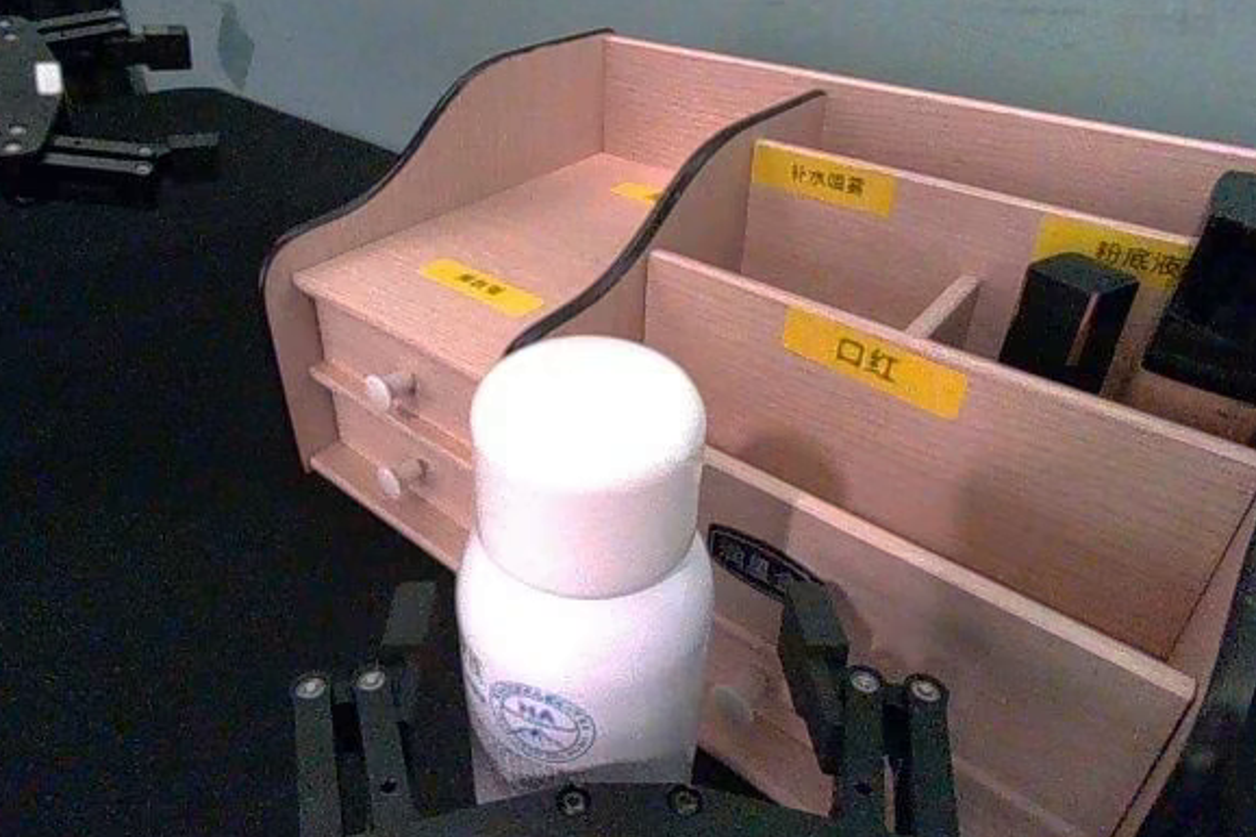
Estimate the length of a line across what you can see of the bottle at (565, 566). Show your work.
Physical size ≈ 4.1 cm
Edge pixels: (459, 572), (707, 560)
Size in pixels = √((707 - 459)² + (572 - 560)²) = 248 px
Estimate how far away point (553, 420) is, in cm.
12.3
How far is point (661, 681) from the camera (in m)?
0.134
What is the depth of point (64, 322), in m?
0.434
